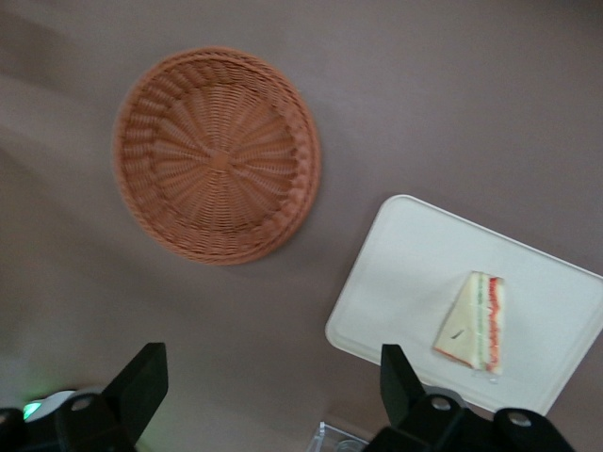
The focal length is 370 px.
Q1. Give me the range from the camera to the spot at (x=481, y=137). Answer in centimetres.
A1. approx. 51.4 cm

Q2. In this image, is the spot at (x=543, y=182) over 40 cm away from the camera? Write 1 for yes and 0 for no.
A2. 1

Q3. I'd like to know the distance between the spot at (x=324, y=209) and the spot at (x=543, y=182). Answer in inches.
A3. approx. 12.4 in

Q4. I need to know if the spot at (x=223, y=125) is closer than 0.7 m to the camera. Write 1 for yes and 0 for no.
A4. 1

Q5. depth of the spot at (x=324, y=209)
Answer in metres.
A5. approx. 0.554 m

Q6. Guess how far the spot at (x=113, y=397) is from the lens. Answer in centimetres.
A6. approx. 11.2 cm

